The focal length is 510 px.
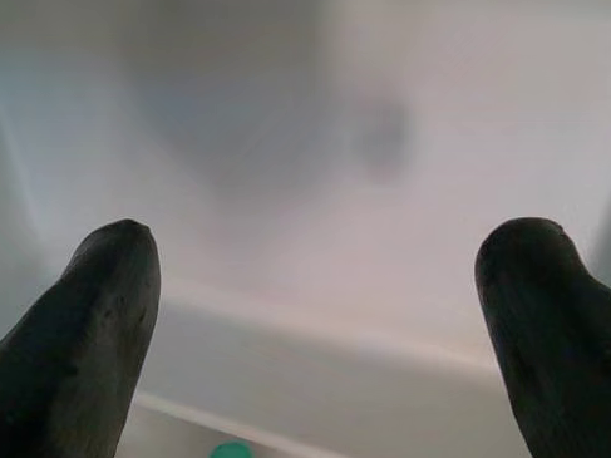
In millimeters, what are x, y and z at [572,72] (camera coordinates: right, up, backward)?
(78, 46, -152)

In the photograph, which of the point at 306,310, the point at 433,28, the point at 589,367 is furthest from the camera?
the point at 306,310

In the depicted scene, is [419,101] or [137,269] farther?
[419,101]

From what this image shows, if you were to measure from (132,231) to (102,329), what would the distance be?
25mm

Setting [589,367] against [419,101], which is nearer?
[589,367]

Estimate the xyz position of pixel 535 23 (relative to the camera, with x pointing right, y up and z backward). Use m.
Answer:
(0.065, 0.059, -0.148)

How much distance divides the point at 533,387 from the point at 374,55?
0.12 meters

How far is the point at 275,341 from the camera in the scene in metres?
0.23

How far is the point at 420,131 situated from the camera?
0.572ft

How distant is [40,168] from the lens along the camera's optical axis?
0.23m

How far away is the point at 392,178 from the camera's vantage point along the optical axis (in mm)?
186

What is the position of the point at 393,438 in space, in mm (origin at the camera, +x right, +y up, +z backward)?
(33, -80, -192)

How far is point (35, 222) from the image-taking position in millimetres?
253

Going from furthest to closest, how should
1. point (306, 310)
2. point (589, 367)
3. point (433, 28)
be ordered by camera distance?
point (306, 310)
point (433, 28)
point (589, 367)

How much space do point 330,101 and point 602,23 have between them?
0.267 ft

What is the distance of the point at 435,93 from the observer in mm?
166

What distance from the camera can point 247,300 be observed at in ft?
0.78

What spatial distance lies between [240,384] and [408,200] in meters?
0.10

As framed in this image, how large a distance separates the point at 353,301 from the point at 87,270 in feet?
0.52

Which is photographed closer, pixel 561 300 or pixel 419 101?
pixel 561 300

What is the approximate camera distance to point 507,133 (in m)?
0.17

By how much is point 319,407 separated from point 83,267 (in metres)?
0.15

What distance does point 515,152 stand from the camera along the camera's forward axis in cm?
17.0
